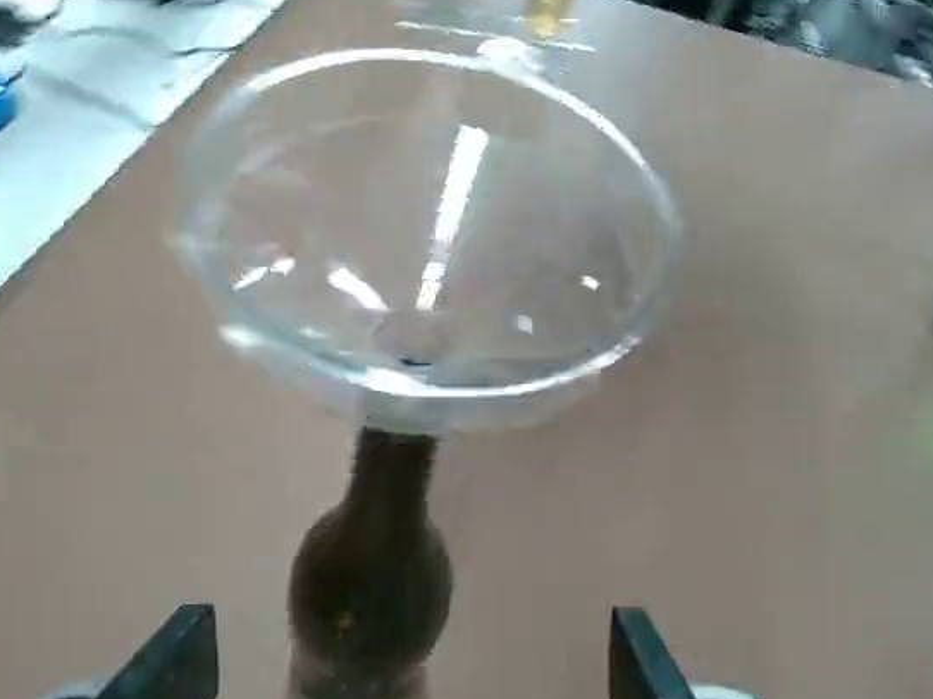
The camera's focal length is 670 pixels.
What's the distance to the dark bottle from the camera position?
28.9 centimeters
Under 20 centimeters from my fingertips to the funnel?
Yes
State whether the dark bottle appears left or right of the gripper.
Left
